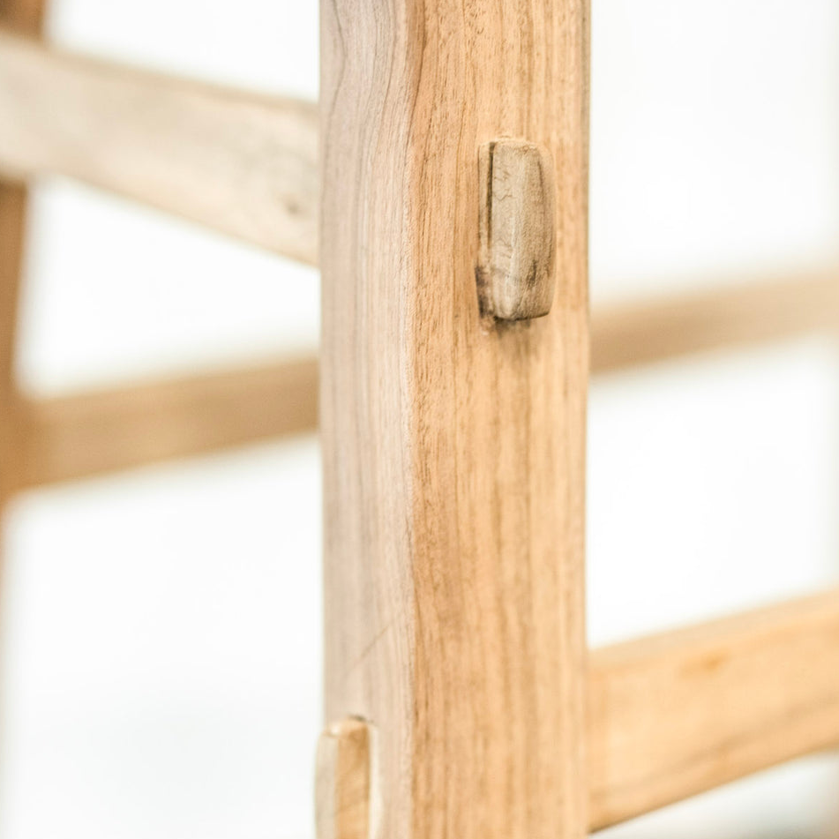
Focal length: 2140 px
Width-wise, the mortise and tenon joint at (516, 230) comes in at 12mm.
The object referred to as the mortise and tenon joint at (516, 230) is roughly 30mm long.
